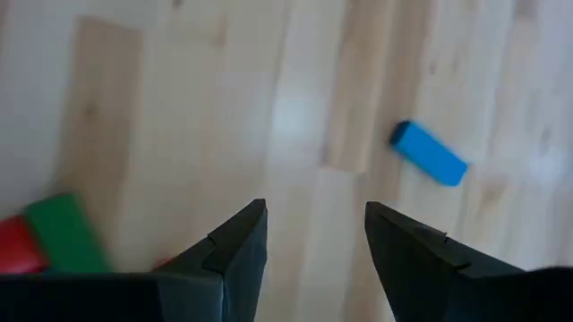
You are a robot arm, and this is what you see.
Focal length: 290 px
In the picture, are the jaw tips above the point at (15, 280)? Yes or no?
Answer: yes
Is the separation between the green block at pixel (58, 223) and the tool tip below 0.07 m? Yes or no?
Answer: no
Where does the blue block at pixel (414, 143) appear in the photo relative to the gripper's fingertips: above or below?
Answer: above
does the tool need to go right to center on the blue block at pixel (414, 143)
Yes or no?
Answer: yes
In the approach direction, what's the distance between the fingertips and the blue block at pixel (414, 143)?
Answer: 141 mm
